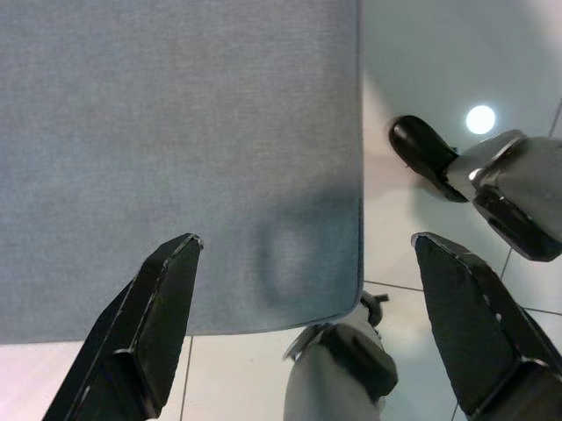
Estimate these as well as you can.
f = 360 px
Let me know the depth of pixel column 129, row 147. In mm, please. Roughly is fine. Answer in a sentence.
Relative to the camera, pixel column 129, row 147 sits at a depth of 206 mm.
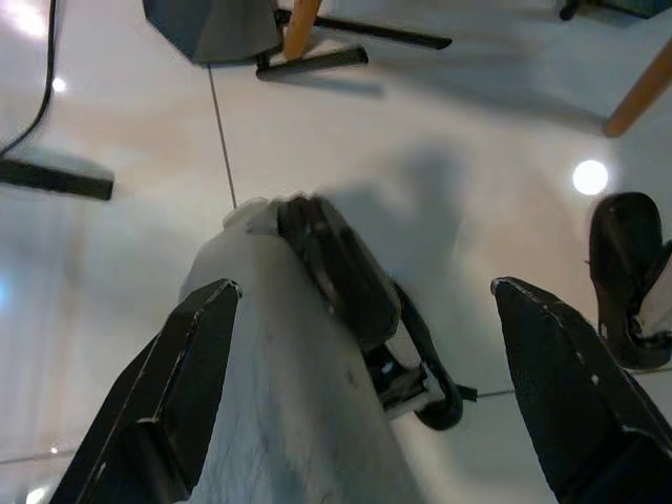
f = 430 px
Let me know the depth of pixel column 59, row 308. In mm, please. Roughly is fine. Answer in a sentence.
Relative to the camera, pixel column 59, row 308 sits at a depth of 550 mm.
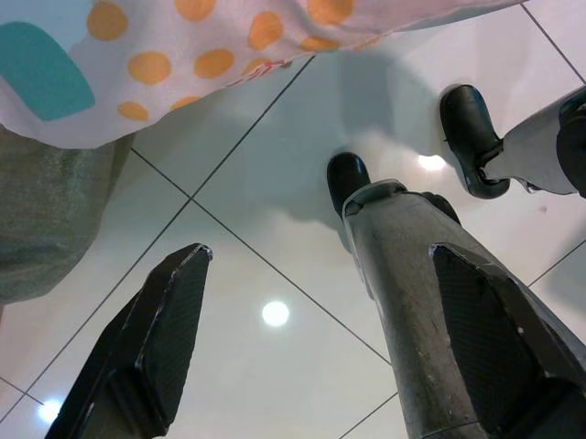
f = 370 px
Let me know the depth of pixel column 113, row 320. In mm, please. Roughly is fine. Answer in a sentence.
Relative to the camera, pixel column 113, row 320 sits at a depth of 78 mm.
